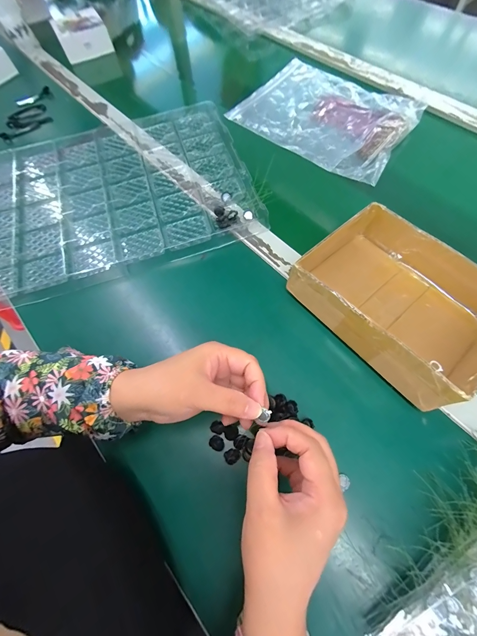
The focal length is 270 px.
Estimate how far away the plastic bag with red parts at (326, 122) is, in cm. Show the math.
Edge pixels: (229, 110), (386, 165)
True size: about 30.6 cm
Apparent size = sqrt((386 - 229)^2 + (165 - 110)^2) = 166 px
Depth = focal length * true size / apparent size = 270 * 30.6 / 166 = 49.8 cm
